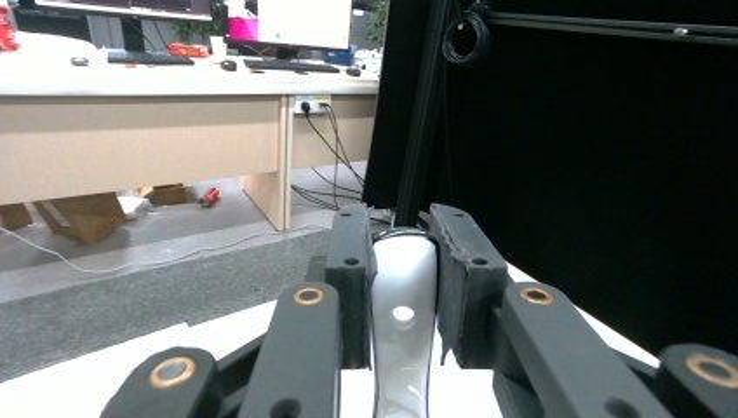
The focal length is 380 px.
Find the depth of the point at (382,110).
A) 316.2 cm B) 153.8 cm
B)
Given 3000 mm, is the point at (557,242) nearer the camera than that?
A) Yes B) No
A)
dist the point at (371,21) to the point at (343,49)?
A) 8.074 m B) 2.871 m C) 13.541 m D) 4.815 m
B)
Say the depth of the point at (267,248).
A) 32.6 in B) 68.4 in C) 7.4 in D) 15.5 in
B)
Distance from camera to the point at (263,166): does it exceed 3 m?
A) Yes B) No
B)
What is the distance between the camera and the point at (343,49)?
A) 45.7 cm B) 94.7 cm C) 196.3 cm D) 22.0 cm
C)
